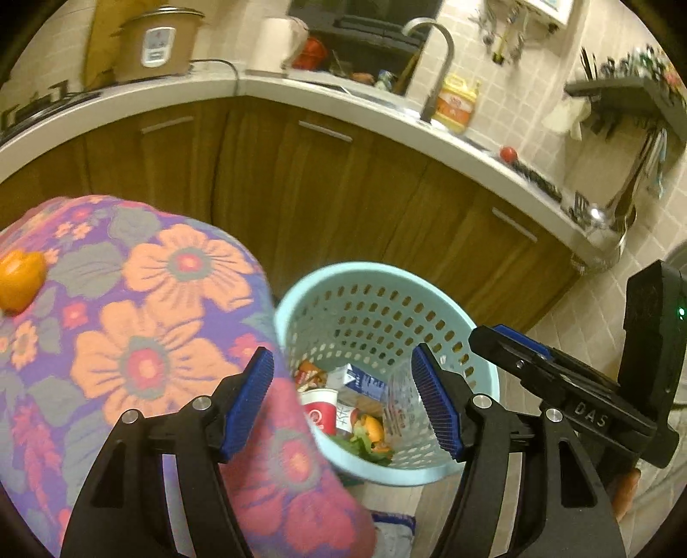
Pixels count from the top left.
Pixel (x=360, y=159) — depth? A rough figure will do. 57 centimeters or so.
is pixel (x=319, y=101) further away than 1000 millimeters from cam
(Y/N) N
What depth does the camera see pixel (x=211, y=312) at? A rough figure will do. It's 17 centimeters away.
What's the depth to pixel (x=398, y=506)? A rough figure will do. It's 55 centimeters away.
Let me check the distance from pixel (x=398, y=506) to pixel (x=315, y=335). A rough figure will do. It's about 62 centimeters.
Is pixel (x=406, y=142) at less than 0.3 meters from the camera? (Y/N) N
